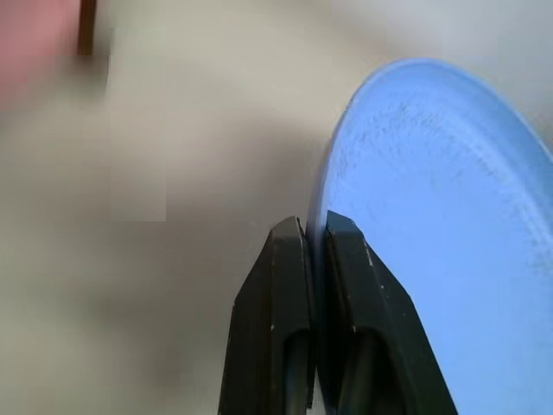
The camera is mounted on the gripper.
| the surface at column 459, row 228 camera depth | 6.5 inches |
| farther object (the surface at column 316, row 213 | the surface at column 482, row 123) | The surface at column 482, row 123 |
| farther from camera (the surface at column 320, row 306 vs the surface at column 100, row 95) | The surface at column 100, row 95 |
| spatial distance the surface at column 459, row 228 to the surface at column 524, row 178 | 3.0 inches |
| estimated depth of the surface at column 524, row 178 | 7.9 inches |
